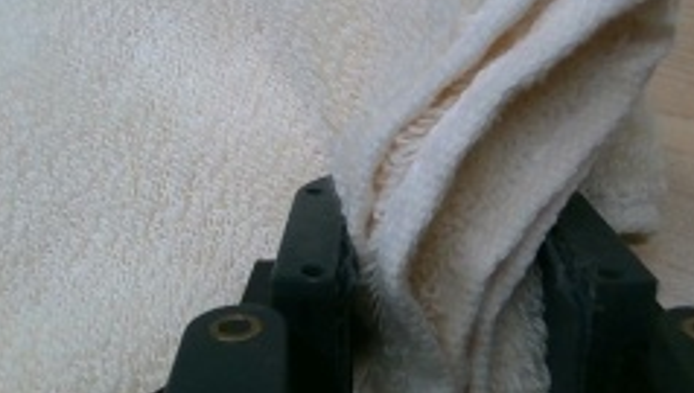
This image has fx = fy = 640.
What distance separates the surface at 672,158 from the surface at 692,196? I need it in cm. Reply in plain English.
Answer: The distance separating the surface at 672,158 and the surface at 692,196 is roughly 0.9 cm.
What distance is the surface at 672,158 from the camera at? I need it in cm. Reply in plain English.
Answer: From the lens, the surface at 672,158 is about 11.8 cm away.
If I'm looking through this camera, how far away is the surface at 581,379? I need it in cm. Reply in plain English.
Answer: The surface at 581,379 is at a depth of 7.2 cm.
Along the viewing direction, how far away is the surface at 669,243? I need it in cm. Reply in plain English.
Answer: The range from the camera to the surface at 669,243 is 10.8 cm.
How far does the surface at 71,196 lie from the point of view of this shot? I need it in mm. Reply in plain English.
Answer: The camera is separated from the surface at 71,196 by 95 mm.
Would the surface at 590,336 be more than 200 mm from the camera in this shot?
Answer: No
